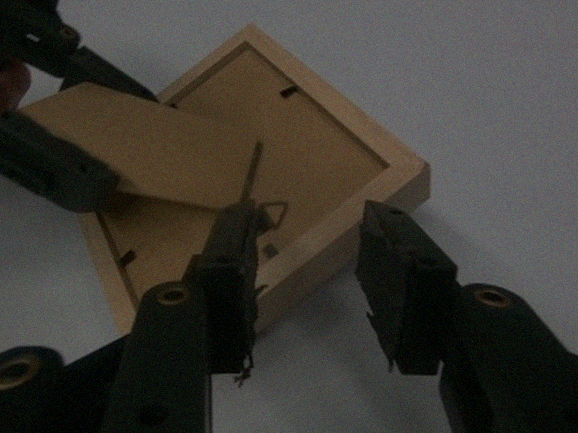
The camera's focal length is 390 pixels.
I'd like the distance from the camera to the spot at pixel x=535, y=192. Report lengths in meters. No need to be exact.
About 0.19 metres.
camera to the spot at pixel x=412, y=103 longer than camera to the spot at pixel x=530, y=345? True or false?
True.
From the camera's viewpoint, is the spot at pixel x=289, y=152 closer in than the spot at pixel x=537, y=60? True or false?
True.
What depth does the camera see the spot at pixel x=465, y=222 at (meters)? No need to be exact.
About 0.18 metres.
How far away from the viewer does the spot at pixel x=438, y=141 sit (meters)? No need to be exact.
About 0.21 metres.
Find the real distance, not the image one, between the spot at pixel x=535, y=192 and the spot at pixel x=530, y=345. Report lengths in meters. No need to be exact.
About 0.16 metres.
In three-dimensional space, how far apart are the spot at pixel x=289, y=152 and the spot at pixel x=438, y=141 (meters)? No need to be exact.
About 0.10 metres.
